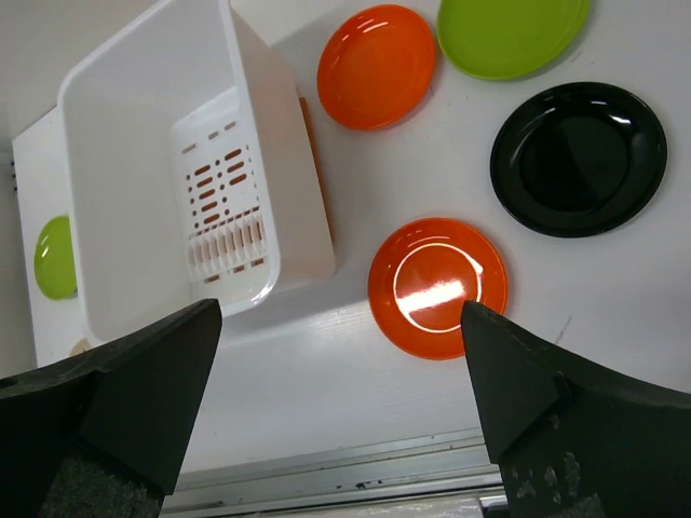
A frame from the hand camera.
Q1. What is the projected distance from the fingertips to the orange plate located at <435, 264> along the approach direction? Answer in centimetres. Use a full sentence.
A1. The forward offset of the orange plate located at <435, 264> from the gripper's fingertips along the tool axis is 21.4 centimetres.

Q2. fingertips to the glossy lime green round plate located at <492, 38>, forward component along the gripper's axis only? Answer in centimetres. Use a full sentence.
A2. To be level with the glossy lime green round plate located at <492, 38>, the gripper must still advance 39.2 centimetres.

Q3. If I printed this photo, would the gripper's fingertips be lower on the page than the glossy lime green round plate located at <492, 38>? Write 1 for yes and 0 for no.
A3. 1.

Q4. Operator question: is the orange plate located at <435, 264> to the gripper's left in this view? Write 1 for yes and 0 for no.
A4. 0

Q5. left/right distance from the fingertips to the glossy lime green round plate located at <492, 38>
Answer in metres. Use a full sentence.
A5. To be in line with the glossy lime green round plate located at <492, 38>, the fingertips should slide 0.152 metres right.

